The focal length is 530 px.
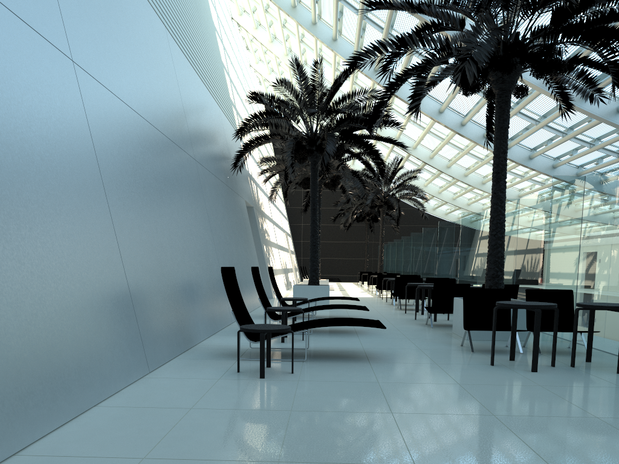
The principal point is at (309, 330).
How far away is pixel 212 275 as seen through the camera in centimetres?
974

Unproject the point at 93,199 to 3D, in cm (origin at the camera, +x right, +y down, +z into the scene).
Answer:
(-211, -128, 516)

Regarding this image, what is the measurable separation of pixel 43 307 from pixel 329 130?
12.8 m

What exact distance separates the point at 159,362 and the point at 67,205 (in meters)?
2.12

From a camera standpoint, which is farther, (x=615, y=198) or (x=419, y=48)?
(x=419, y=48)

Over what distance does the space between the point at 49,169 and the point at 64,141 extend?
0.54 m

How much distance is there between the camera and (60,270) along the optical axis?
13.9 ft

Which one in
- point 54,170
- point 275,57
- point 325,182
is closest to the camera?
point 54,170

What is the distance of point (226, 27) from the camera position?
71.7 ft

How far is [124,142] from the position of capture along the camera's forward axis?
6384 millimetres

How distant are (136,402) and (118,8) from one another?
19.2ft

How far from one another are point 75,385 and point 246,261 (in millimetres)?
10493

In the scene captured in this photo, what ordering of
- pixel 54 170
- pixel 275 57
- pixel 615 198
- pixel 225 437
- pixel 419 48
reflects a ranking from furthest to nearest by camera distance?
pixel 275 57
pixel 419 48
pixel 615 198
pixel 54 170
pixel 225 437

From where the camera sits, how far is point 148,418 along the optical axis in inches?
159

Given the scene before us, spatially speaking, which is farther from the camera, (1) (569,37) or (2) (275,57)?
(2) (275,57)

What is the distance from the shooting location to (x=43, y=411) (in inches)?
143

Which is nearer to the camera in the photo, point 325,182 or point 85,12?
point 85,12

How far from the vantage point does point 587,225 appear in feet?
26.9

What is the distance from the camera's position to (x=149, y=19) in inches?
351

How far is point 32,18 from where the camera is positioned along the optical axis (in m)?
4.65

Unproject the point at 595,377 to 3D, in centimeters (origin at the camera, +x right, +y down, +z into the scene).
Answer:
(316, 52, 582)

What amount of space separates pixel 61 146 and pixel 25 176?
2.80 ft

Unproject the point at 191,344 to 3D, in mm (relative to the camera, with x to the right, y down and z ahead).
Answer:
(-1679, 200, 7487)
